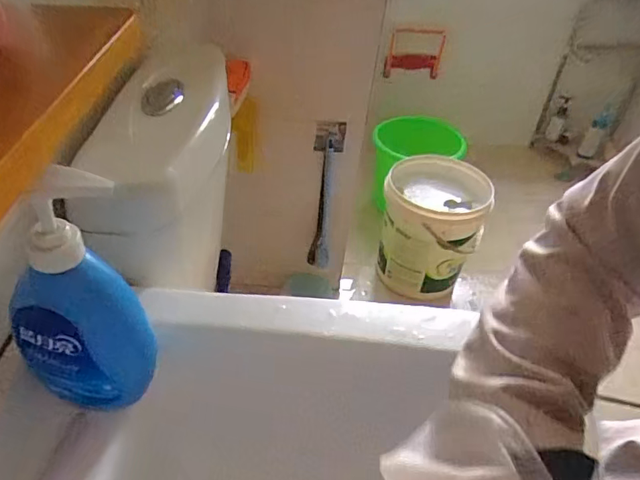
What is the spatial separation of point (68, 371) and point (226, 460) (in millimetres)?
186

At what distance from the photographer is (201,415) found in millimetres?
473

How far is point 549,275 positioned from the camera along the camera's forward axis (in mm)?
331

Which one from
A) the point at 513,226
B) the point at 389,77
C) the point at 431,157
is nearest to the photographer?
the point at 431,157

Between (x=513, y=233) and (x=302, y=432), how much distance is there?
1.52 metres

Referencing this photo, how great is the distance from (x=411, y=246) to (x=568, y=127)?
1279mm

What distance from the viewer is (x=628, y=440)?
0.39 m

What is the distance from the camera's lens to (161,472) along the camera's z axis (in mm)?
464

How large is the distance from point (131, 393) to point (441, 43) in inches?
86.84

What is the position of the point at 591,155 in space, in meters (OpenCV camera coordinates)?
(1.240, -0.386, 2.397)

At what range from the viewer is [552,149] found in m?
2.42

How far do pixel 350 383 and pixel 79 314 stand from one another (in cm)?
25.5

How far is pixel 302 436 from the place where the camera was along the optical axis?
489 millimetres

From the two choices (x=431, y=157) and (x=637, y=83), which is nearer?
(x=431, y=157)

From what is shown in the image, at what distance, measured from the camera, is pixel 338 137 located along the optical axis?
52.40 inches

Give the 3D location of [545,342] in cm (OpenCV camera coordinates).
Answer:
(13.4, 6.1, 31.0)

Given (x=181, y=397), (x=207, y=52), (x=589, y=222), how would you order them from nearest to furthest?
(x=589, y=222) → (x=181, y=397) → (x=207, y=52)

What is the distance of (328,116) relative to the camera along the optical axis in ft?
8.04

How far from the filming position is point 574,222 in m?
0.33

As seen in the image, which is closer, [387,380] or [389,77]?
[387,380]

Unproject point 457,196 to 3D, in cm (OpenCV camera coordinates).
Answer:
(46.1, -14.6, 173.0)

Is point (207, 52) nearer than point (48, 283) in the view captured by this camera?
No

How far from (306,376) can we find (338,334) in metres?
0.05
